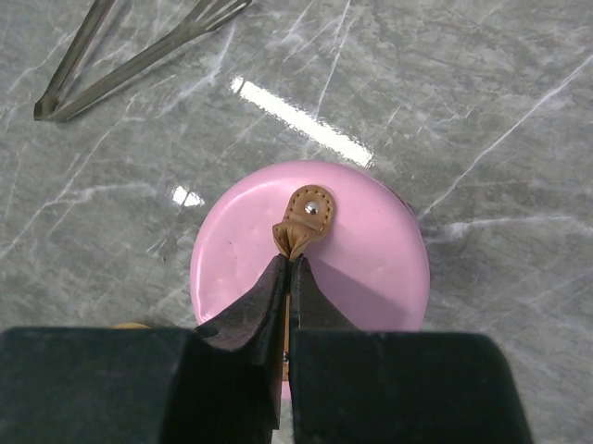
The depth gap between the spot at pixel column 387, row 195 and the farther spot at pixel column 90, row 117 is 25 centimetres.
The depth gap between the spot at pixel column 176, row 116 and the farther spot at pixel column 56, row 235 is 6 centimetres.
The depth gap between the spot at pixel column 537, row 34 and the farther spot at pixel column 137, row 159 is 11 centimetres.
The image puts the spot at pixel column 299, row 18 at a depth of 32 centimetres.
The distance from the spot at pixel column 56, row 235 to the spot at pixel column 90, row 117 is 14 centimetres.
